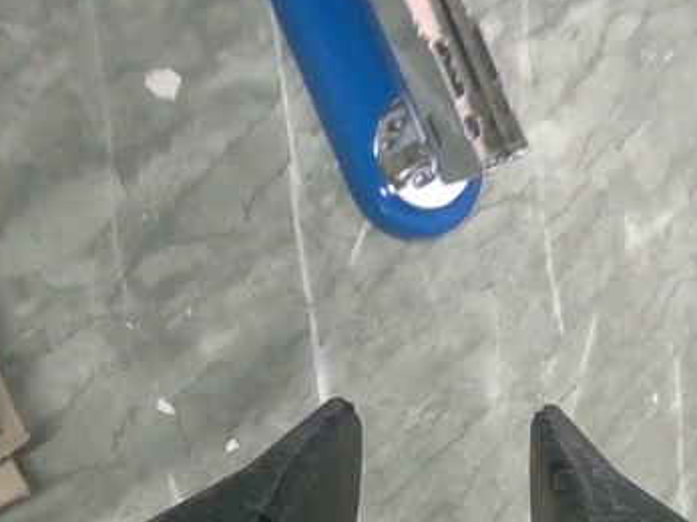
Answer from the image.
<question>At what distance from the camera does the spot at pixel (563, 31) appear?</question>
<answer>~25 cm</answer>
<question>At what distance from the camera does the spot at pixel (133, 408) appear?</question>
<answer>~19 cm</answer>
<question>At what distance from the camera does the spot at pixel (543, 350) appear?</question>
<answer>~24 cm</answer>
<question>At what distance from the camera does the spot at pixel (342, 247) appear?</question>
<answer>~21 cm</answer>
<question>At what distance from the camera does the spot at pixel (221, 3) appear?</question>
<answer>~20 cm</answer>
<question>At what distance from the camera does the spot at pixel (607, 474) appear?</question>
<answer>~10 cm</answer>
